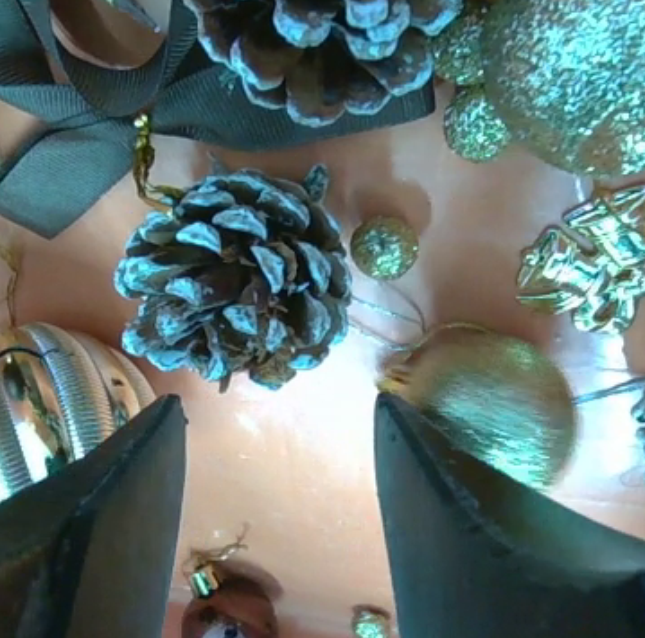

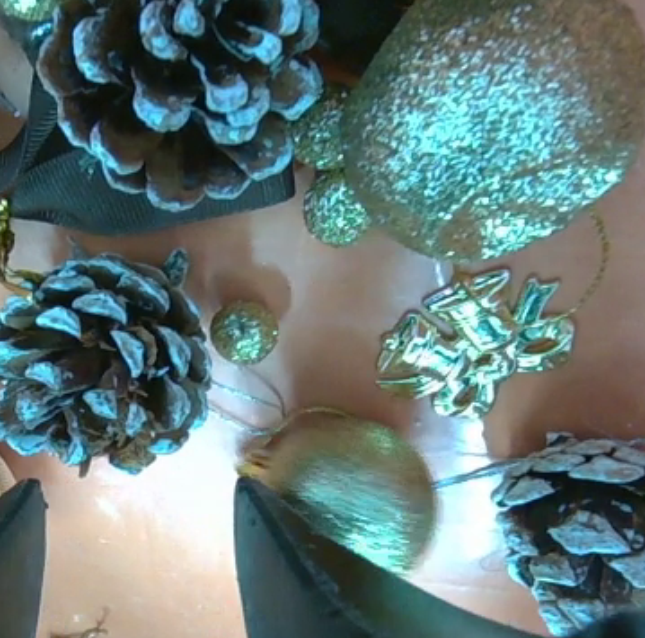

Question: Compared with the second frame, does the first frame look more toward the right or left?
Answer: Left

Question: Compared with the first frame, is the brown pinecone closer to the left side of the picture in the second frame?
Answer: Yes

